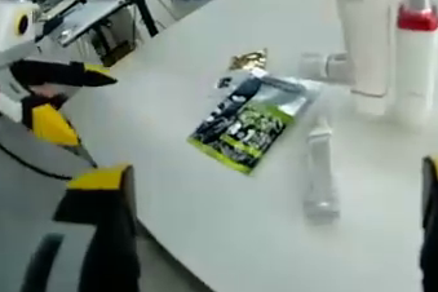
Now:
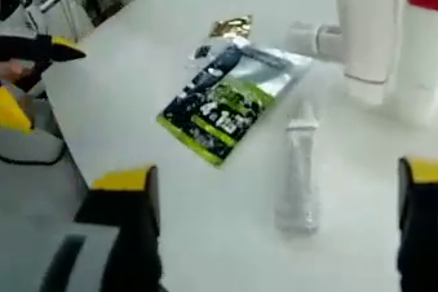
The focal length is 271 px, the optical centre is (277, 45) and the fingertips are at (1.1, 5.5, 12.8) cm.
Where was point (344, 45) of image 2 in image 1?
[349, 68]
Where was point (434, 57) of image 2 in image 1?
[421, 68]
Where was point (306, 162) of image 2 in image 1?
[324, 162]
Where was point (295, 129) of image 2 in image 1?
[314, 137]
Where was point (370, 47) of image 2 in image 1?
[370, 66]
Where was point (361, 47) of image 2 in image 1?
[362, 67]
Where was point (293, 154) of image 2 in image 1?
[313, 157]
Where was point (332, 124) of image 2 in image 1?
[344, 134]
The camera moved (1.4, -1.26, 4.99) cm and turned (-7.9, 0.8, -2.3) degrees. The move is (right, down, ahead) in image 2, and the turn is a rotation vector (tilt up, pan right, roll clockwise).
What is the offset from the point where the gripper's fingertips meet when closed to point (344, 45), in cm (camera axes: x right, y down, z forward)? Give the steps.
In image 1: (349, 68)
Lens distortion: small
Without the rotation = (349, 68) rotated by (7.9, -0.8, 2.3) degrees = (345, 33)
Parallax in y = 33 − 45 = -12 px
Pixels from centre = 33 − 45 = -12 px
Depth = (focal length × move down − pixels from centre × move ahead) ÷ parallax = (271 × (-1.26) − (-12) × 4.99) ÷ (-12) = (-341.46 − (-59.88)) ÷ (-12) = -281.58 ÷ (-12) = 23.5 cm
Right of the camera ≈ 5.9 cm
Down from the camera ≈ 0.1 cm
From the fingertips = (right, down, depth) − fingertips = (5.9, 0.1, 23.5) − (1.1, 5.5, 12.8) = (4.8, -5.4, 10.7) cm
If I closed now, would that point be between the fingertips? no
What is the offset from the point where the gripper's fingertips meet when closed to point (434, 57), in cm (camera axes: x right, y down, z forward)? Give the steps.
In image 1: (421, 68)
Lens distortion: too large to triangulate
Estimated depth ≈ 16.7 cm
Right of the camera ≈ 11.0 cm
Down from the camera ≈ 0.9 cm
From the fingertips = (right, down, depth) − fingertips = (11.0, 0.9, 16.7) − (1.1, 5.5, 12.8) = (9.9, -4.6, 3.9) cm
If I closed now, would that point be between the fingertips? no
